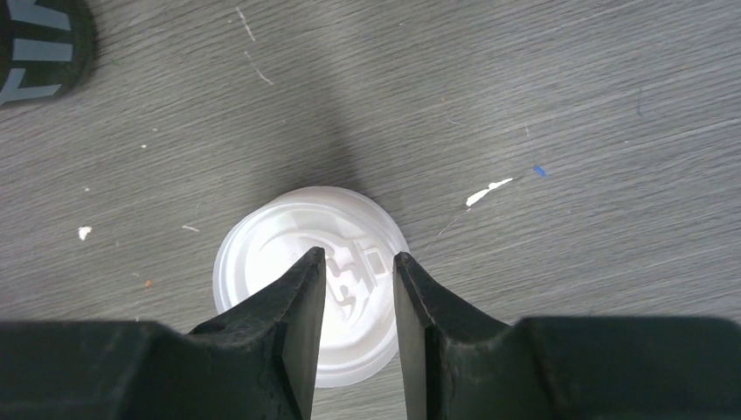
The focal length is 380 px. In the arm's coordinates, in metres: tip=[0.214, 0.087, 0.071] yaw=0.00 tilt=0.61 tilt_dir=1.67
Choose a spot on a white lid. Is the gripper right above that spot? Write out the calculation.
White lid: at (328, 218)
Going straight down, the gripper lands at: (360, 248)
Offset right in the image ≈ -0.014 m
Offset up in the image ≈ 0.013 m
Image right, in the arm's axes = (cos(yaw), sin(yaw)) = (cos(0.00), sin(0.00)) = (1.000, 0.000)
Image up, in the arm's axes = (-sin(yaw), cos(yaw)) = (0.000, 1.000)
Move = offset right × image right + offset up × image up = -0.014 × (1.000, 0.000) + 0.013 × (0.000, 1.000) = (-0.014, 0.013) m
New position = tip + move = (0.214, 0.087) + (-0.014, 0.013) = (0.200, 0.100) m
Distance to move = √((-0.014)² + 0.013²) = 0.019 m
Lined up (within 0.02 m)? 0.019 < 0.02, so yes
